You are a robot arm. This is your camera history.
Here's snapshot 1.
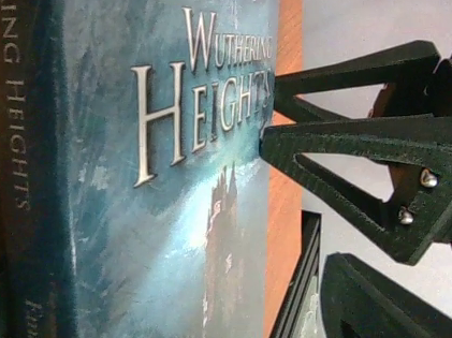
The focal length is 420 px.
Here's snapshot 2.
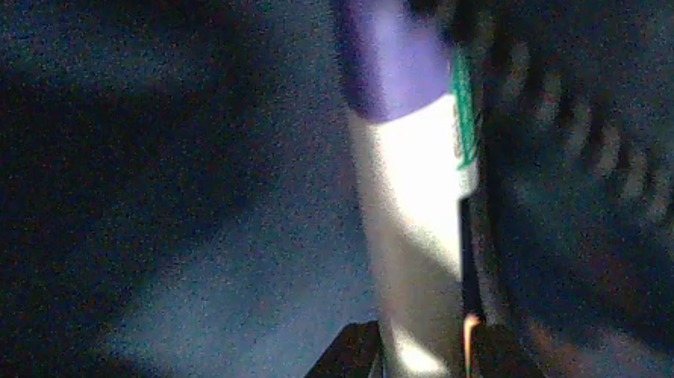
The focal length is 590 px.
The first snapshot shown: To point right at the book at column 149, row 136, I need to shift 0.3 in to the left and 1.2 in up.
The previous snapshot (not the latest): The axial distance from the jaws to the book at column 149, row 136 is 0.4 in.
